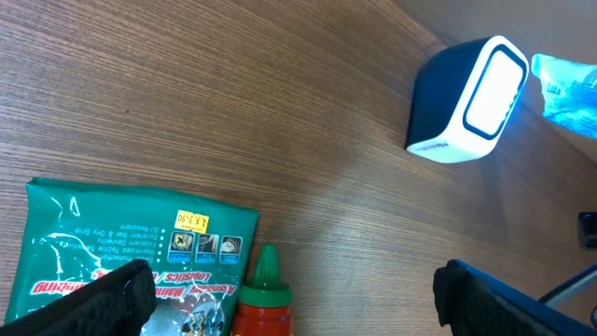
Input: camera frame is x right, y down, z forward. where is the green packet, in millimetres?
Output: -118, 34, 178
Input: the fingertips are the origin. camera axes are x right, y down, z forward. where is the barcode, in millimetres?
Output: 245, -109, 191
